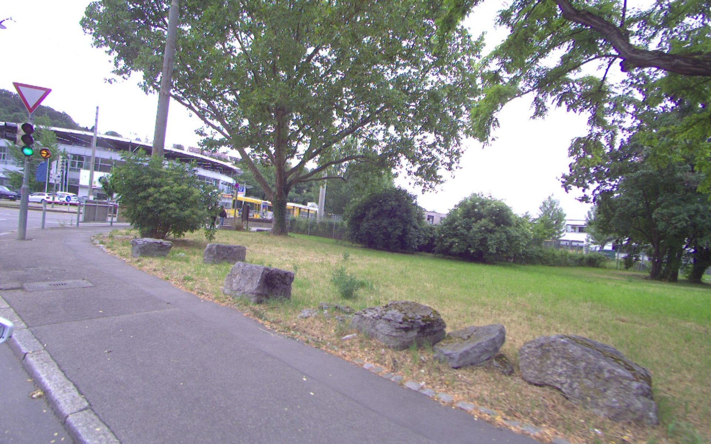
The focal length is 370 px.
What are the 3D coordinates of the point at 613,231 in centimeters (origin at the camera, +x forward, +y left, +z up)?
(2492, -1749, 5)

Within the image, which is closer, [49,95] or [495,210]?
[49,95]

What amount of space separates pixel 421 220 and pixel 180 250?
16.4 meters

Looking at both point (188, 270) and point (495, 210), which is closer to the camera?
point (188, 270)

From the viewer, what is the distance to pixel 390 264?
43.5ft

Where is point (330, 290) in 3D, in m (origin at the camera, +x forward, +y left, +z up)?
(7.35, 0.54, -1.13)

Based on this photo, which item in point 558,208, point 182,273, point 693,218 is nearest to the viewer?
point 182,273

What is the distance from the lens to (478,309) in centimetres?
706

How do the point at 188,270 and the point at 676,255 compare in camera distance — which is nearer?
the point at 188,270

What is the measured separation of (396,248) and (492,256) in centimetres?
568

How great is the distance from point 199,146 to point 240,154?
10.4ft

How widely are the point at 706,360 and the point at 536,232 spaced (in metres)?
20.8

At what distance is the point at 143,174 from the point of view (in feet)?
36.5

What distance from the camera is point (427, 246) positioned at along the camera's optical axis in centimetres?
2719

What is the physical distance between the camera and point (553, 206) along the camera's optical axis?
5865cm

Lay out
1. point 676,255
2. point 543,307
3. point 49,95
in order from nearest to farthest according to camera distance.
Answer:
point 543,307 < point 49,95 < point 676,255

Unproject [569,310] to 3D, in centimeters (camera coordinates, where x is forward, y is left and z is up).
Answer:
(764, -445, -158)

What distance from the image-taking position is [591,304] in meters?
8.97

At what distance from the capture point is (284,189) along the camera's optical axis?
70.4 feet

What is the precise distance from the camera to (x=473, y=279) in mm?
11770

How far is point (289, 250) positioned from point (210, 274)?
7.58m

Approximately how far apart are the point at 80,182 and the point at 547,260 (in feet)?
250

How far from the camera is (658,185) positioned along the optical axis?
23.6m
